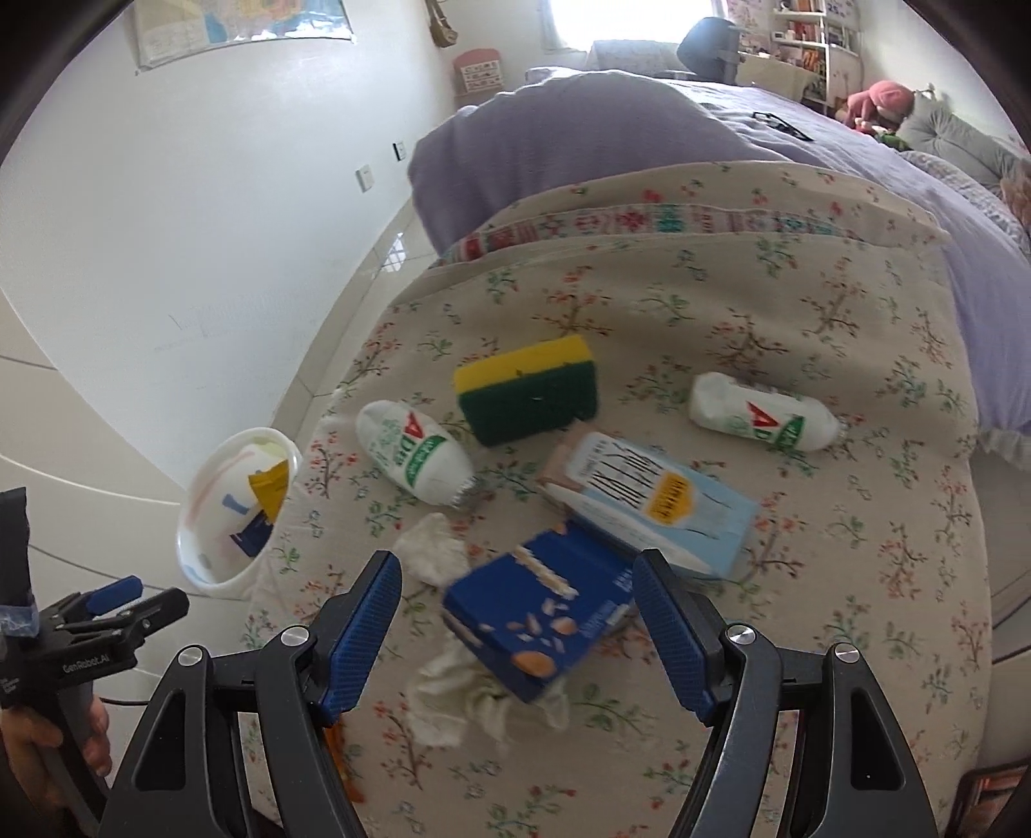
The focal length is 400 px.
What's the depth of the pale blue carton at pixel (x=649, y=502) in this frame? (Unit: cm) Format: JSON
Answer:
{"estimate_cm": 20}
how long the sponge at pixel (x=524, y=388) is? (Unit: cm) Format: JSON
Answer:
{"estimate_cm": 9}
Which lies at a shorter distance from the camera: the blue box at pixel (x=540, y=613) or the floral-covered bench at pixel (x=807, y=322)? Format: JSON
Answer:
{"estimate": "blue box"}
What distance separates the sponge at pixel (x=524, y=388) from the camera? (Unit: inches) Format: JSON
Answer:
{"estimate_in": 9}
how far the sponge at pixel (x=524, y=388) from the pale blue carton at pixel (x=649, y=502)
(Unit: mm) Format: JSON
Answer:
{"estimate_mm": 99}
